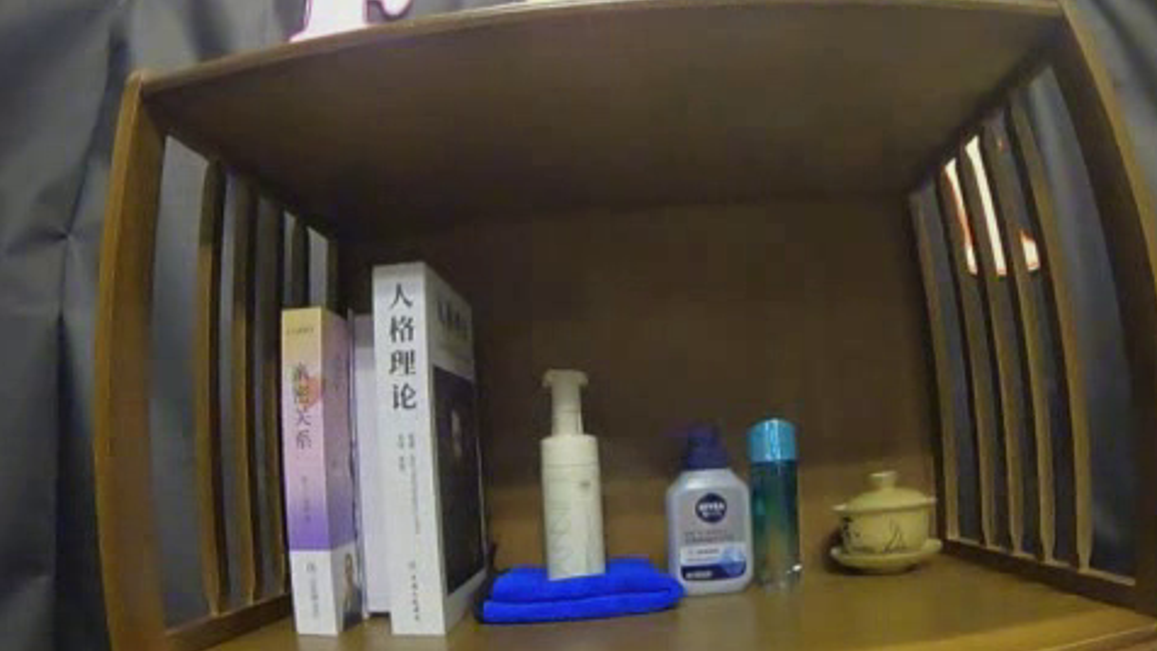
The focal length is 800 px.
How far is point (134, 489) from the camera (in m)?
0.38
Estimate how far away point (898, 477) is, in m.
0.65
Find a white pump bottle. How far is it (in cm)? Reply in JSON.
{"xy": [569, 448], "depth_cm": 57.6}
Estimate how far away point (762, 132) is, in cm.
53.1
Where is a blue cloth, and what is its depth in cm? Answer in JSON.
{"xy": [635, 589], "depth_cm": 50.9}
